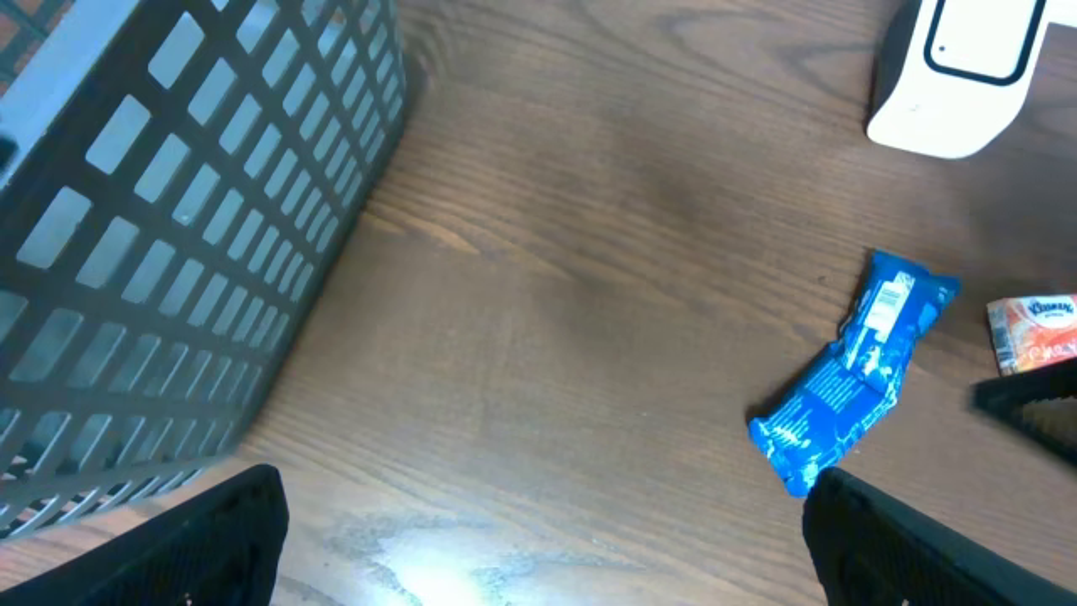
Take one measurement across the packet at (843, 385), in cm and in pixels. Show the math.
Actual size ≈ 17.9 cm
Opposite edges: (778, 473), (927, 272)
Size in the image = √((927 − 778)² + (473 − 272)²) = 250 px
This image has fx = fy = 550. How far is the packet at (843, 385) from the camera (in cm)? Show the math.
Distance = focal length × actual size / size in the image = 550 × 17.9 / 250 = 39.4 cm
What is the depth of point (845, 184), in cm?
44.0
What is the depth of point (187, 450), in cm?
30.8
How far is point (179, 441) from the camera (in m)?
0.293
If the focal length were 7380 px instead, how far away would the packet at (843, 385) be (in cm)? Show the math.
Distance = focal length × actual size / size in the image = 7380 × 17.9 / 250 = 528.4 cm
